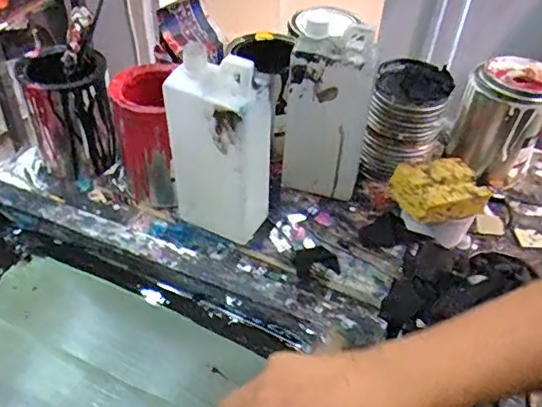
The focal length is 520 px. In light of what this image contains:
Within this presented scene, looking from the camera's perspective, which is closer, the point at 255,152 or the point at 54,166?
the point at 255,152

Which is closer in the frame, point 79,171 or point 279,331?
point 279,331

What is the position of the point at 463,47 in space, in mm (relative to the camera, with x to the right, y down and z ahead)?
(708, -577, 1934)

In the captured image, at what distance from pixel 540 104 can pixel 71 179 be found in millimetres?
618

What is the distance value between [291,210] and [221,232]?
9.8 cm

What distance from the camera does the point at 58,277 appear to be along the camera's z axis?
572mm

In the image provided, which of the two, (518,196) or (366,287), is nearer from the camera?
(366,287)

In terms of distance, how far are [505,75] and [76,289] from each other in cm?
57.7

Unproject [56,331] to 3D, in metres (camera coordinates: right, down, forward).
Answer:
(-0.213, 0.127, 0.521)

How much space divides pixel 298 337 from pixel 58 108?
1.339 feet

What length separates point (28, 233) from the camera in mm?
618

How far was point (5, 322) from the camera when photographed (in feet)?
1.737

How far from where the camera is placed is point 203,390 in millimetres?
460

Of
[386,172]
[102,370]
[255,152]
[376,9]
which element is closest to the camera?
[102,370]

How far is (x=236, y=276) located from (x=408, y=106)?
0.974 feet

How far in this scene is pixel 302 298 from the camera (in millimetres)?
502

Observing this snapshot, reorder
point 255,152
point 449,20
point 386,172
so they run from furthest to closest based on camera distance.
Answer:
point 449,20 → point 386,172 → point 255,152

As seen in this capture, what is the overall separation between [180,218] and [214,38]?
0.260m

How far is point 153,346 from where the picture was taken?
50.2 centimetres

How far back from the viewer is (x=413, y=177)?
1.961 ft

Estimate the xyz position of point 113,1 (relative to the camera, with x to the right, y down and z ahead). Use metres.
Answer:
(-0.634, -0.815, 2.118)

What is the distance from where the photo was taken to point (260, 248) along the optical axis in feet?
2.045

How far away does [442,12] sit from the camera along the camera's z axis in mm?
1865
